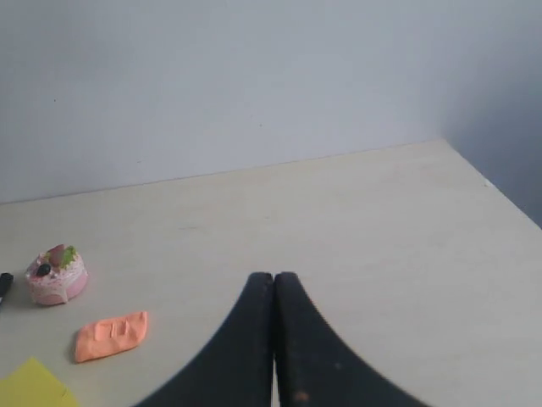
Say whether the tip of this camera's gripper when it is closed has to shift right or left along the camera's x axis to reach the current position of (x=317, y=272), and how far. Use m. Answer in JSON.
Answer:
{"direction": "right", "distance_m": 0.058}

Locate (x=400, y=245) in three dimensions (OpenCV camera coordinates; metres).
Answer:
(0.174, 0.078, 0.555)

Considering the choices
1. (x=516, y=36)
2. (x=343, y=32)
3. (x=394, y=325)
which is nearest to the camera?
(x=394, y=325)

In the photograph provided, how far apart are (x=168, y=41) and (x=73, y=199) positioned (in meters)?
0.31

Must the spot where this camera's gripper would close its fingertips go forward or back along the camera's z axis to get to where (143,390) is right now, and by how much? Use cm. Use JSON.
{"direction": "forward", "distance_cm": 29.5}

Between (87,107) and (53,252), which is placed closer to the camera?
(53,252)

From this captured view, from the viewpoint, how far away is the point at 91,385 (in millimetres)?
423

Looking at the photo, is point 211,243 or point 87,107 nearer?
point 211,243

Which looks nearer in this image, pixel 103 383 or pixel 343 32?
pixel 103 383

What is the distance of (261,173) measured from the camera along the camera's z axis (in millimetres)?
730

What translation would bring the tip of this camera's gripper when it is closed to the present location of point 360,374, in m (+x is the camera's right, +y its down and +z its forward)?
(0.013, -0.004, -0.053)

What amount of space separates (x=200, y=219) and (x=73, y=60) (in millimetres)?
288

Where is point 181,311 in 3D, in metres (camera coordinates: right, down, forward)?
(-0.103, 0.146, 0.491)

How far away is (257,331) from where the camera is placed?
0.275 ft

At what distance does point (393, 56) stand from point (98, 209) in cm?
53.0

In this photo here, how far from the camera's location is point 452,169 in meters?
0.69

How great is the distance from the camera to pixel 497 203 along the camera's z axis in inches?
24.08

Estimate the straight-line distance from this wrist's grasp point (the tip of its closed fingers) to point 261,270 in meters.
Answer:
0.42

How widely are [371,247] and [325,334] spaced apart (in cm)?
49.4

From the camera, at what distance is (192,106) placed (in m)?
0.66

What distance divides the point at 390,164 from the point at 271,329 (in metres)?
0.67

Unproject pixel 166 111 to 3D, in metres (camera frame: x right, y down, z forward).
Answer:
(-0.163, -0.119, 0.660)

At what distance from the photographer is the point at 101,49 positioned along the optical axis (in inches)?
23.39

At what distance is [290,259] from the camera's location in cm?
54.9

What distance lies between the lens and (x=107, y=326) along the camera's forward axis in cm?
47.5

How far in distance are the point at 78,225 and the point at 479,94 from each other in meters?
0.70

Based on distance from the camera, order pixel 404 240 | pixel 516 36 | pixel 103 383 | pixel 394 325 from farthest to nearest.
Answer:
1. pixel 516 36
2. pixel 404 240
3. pixel 394 325
4. pixel 103 383
